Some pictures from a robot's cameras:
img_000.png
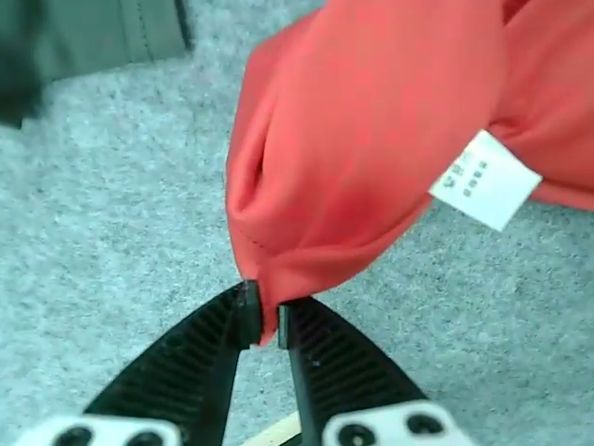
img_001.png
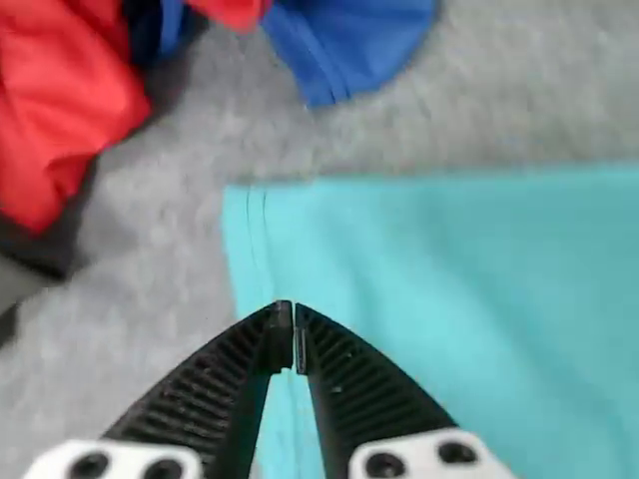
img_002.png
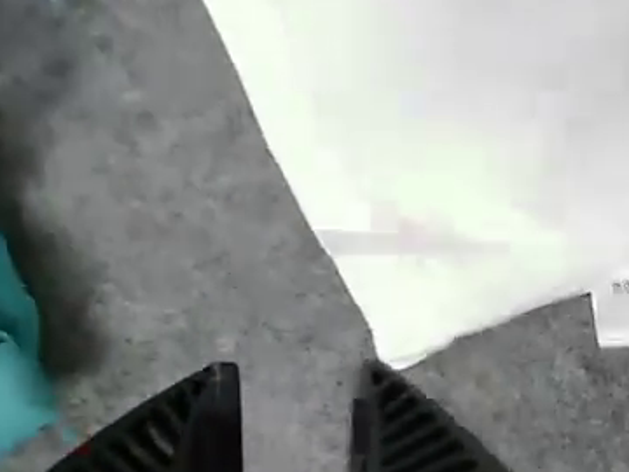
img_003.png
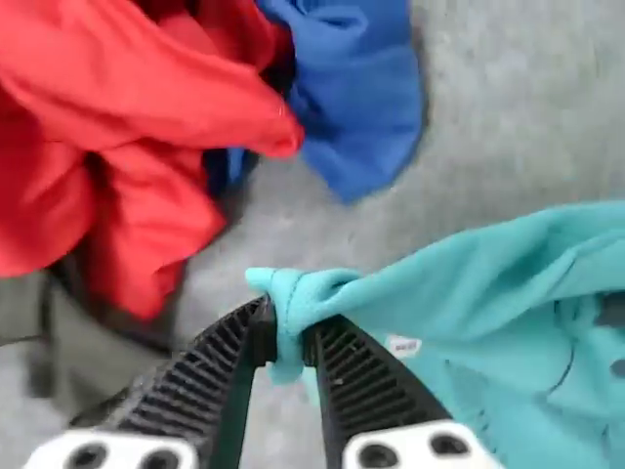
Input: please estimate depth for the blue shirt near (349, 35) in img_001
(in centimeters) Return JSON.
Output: {"result_cm": 16.9}
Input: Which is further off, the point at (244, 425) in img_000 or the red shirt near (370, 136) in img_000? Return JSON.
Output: {"result": "point at (244, 425) in img_000"}
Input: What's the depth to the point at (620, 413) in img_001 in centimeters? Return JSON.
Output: {"result_cm": 19.5}
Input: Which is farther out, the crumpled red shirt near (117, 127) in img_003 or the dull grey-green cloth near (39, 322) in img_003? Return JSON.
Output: {"result": "dull grey-green cloth"}
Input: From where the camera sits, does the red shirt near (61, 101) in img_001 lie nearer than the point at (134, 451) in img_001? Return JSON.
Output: {"result": false}
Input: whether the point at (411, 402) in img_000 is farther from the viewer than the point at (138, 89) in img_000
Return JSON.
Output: {"result": false}
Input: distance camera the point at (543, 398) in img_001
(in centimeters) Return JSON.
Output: {"result_cm": 19.5}
